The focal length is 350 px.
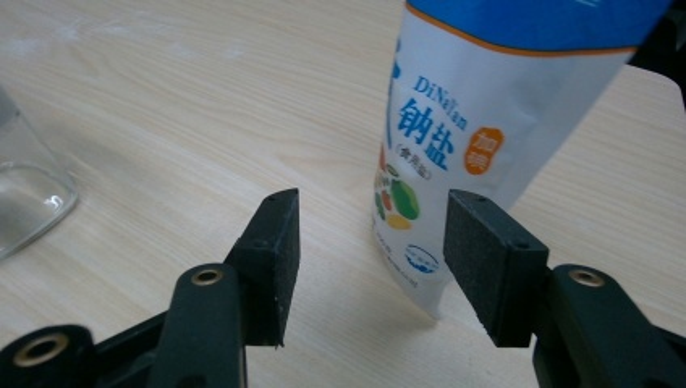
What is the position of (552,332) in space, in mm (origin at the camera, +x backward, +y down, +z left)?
(-69, 27, -42)

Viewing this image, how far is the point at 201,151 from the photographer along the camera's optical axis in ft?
0.864

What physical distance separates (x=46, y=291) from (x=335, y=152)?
19.6 centimetres

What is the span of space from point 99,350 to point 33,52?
402mm

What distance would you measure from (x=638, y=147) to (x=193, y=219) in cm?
36.9

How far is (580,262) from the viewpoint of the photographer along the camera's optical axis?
8.73 inches

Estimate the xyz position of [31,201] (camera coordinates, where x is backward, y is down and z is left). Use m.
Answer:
(-0.222, 0.004, 0.198)

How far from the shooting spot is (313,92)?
322mm

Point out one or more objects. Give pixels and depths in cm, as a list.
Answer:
- tall salt pouch [478, 122]: 10.9 cm

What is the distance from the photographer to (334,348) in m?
0.180

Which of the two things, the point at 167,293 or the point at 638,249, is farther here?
the point at 638,249

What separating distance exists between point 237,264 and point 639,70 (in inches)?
20.40

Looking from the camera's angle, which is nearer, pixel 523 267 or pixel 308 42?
pixel 523 267

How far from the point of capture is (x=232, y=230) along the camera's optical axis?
221mm

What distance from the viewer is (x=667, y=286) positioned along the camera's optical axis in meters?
0.214

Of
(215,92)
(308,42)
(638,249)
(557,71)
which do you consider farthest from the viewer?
(308,42)

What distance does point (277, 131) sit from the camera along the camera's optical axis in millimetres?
284

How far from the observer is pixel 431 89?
0.122 meters
